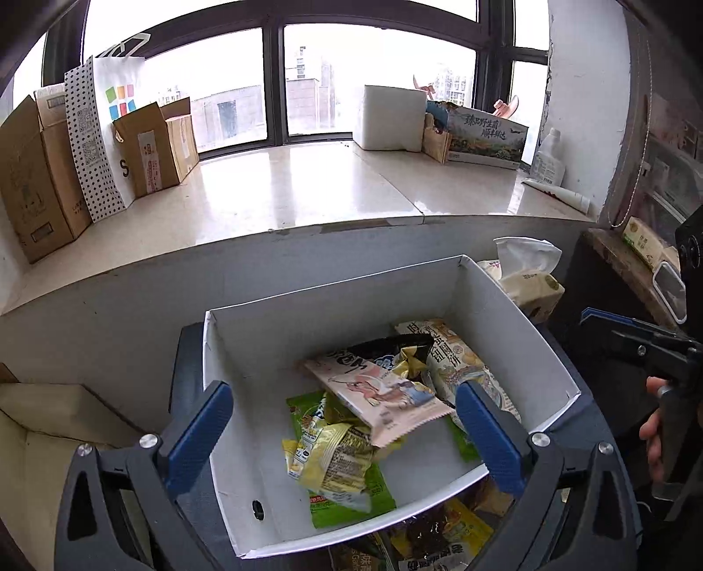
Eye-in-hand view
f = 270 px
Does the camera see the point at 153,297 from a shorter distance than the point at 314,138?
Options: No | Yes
Yes
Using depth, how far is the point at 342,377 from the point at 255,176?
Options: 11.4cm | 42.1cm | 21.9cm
42.1cm
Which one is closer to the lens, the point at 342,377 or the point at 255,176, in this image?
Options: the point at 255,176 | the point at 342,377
the point at 342,377
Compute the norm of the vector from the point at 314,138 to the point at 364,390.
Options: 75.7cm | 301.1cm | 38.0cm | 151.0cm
75.7cm
